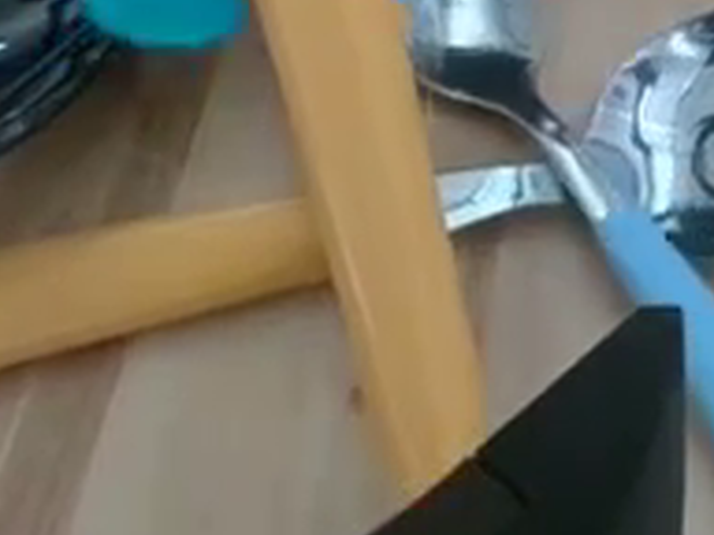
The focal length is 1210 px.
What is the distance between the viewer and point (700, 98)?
171 millimetres

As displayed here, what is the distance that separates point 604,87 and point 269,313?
0.202 feet

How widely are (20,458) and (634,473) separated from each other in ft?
0.391

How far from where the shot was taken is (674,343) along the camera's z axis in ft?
0.314

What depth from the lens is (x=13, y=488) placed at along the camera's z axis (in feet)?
0.572

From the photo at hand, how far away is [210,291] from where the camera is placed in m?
0.178

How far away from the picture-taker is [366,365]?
0.164 m

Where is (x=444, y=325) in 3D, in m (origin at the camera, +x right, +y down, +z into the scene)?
(0.012, 0.008, 0.163)

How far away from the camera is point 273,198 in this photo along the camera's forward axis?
185 mm

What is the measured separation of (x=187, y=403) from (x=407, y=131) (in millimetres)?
47

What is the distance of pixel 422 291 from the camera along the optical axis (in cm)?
16.3

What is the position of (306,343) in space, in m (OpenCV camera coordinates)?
(-0.006, 0.010, 0.178)

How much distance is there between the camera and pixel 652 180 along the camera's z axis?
0.566ft

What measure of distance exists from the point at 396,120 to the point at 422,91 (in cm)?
2.5

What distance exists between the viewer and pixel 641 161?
0.567 ft

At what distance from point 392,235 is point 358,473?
33mm

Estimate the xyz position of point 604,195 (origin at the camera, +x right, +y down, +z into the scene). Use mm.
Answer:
(36, -10, 174)

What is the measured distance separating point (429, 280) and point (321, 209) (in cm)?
1.8
